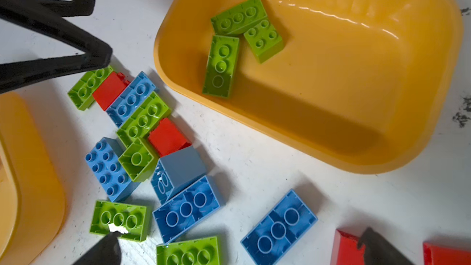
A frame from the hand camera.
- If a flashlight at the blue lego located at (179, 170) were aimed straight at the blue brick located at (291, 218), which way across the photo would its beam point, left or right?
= right
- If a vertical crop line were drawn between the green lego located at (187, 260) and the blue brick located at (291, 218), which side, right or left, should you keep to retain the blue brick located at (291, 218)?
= right
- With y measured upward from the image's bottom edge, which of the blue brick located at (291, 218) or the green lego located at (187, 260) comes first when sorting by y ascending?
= the green lego
